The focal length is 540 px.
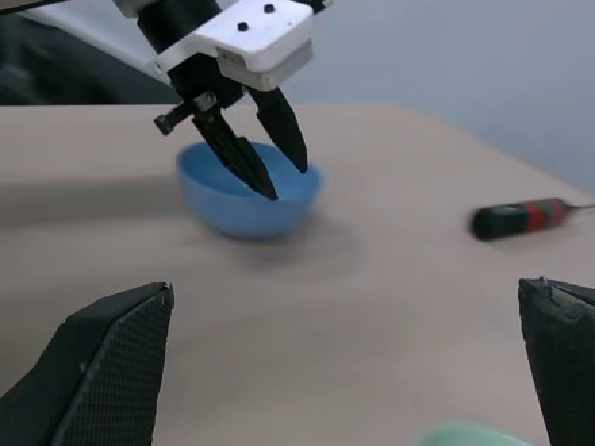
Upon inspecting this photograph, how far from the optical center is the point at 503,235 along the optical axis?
0.55 metres

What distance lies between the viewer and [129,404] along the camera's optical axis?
0.250 feet

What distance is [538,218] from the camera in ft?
1.82

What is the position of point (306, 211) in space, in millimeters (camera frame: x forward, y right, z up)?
(464, 7, 9)

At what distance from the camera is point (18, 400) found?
6.2cm

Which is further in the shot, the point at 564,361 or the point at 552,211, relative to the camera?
the point at 552,211

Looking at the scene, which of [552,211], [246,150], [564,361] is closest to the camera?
[564,361]

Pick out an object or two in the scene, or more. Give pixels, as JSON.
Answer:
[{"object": "blue bowl", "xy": [248, 192]}]

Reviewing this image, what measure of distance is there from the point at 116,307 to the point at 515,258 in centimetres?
49.5

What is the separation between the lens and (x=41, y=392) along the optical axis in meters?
0.06

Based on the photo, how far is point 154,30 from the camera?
336 millimetres

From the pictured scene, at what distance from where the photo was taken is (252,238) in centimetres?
45.0

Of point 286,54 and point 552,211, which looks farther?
point 552,211

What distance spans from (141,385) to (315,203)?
45.3 centimetres

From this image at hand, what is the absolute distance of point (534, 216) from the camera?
547 mm

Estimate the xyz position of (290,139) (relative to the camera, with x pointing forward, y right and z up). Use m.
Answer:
(0.386, -0.005, 0.059)

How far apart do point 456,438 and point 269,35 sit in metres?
0.23

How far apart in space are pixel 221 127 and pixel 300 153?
6.1 cm
